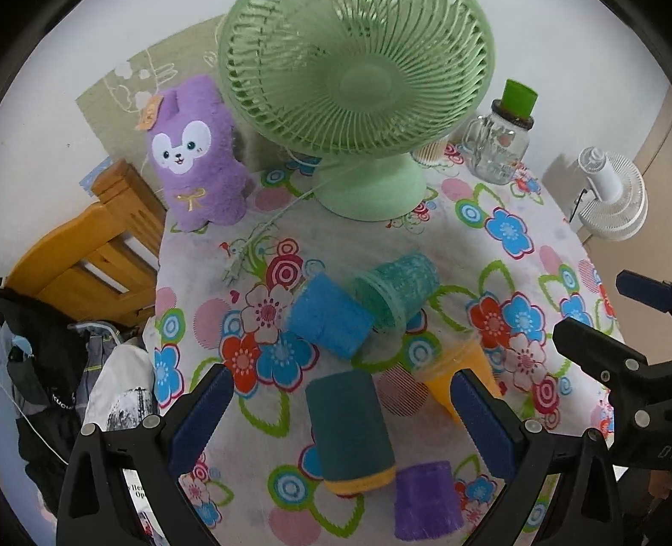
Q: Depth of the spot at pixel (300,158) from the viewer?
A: 39.6 centimeters
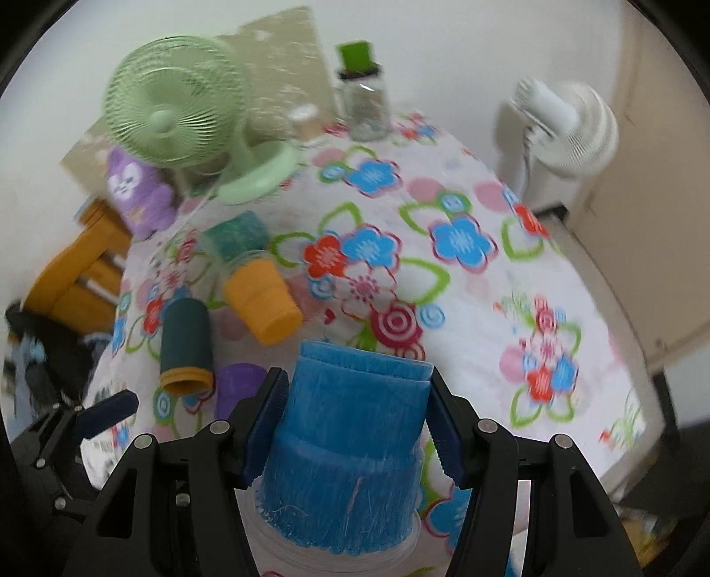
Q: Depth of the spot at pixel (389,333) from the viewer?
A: 27.4 centimeters
